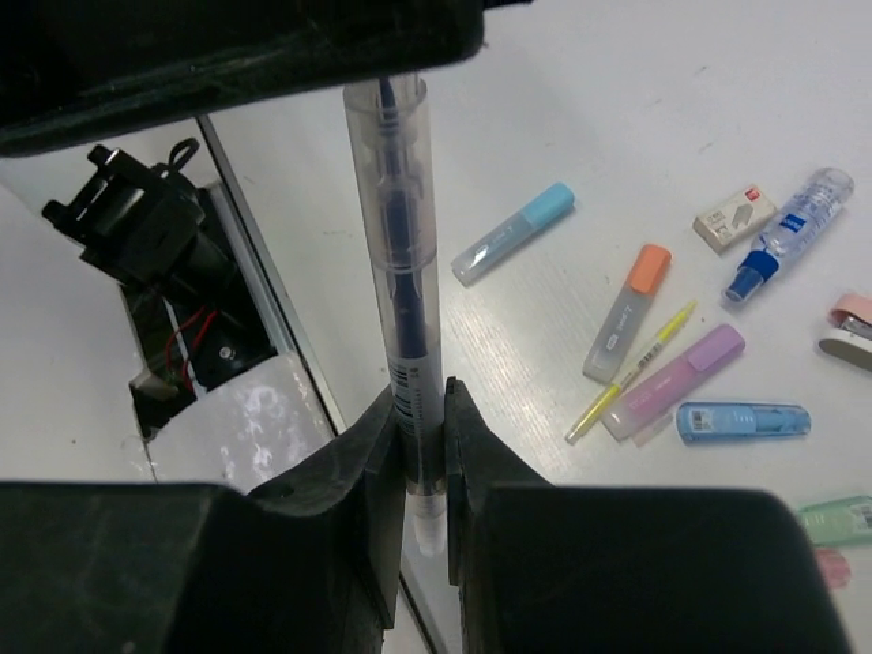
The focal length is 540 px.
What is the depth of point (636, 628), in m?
0.03
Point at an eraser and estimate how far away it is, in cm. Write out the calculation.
Position in the image: (745, 211)
Endpoints: (703, 238), (767, 197)
Apparent span = sqrt((767 - 703)^2 + (238 - 197)^2) = 76 px
True span ≈ 5.8 cm
Distance from the camera = focal length * true span / apparent span = 540 * 5.8 / 76 = 41.2 cm
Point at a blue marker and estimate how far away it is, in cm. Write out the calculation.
Position in the image: (701, 421)
Endpoints: (676, 423), (810, 423)
Apparent span = 810 - 676 = 134 px
True span ≈ 8.7 cm
Distance from the camera = focal length * true span / apparent span = 540 * 8.7 / 134 = 35.1 cm
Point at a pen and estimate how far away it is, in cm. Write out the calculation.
Position in the image: (656, 346)
Endpoints: (567, 442), (696, 301)
Apparent span = sqrt((696 - 567)^2 + (442 - 301)^2) = 191 px
True span ≈ 14.8 cm
Distance from the camera = focal length * true span / apparent span = 540 * 14.8 / 191 = 41.8 cm
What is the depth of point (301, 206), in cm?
50.4
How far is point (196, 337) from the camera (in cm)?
45.9
